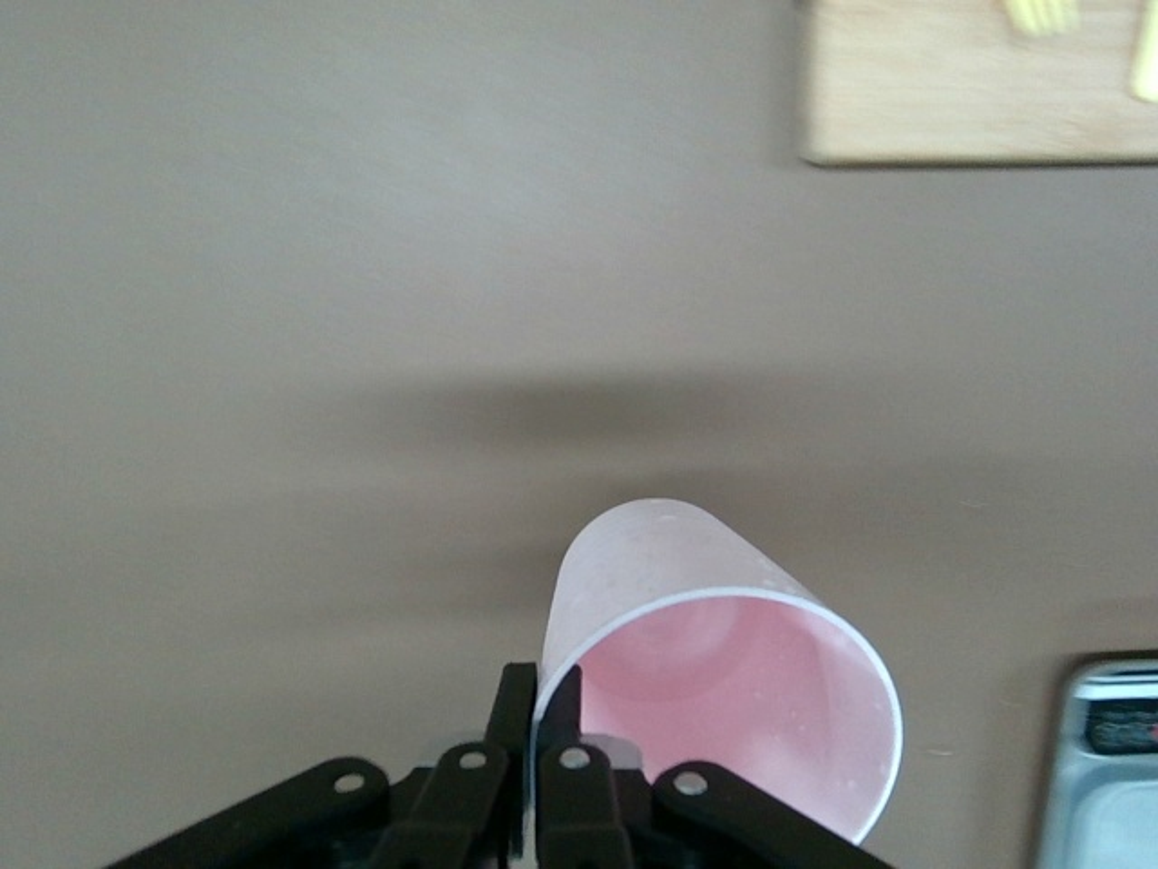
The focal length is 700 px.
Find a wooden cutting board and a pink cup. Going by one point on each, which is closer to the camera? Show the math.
Wooden cutting board: at (911, 80), depth ≈ 27.8 cm
Pink cup: at (710, 656), depth ≈ 22.2 cm
Compare the depths: 22.2 < 27.8
Closer: pink cup
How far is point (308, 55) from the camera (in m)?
0.271
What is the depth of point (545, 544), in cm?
32.8
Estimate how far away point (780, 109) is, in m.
0.287
